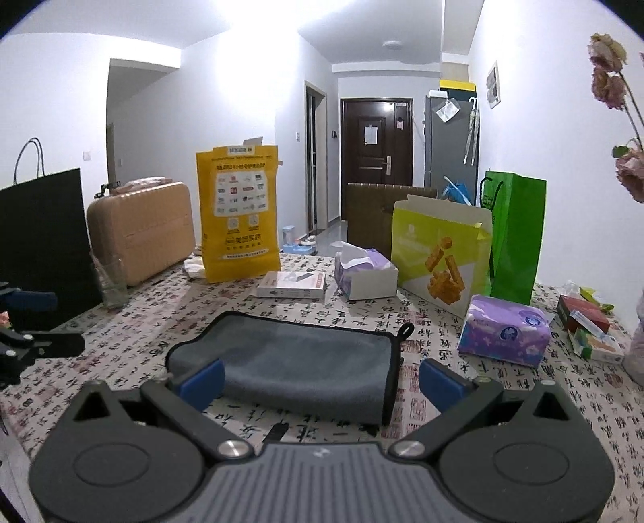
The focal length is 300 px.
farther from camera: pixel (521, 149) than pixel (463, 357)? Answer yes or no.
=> yes
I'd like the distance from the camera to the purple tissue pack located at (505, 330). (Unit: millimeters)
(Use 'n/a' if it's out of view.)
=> It's about 362 millimeters away.
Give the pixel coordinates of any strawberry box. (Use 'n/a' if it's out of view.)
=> n/a
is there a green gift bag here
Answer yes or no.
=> yes
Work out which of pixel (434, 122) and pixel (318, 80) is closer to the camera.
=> Should be pixel (434, 122).
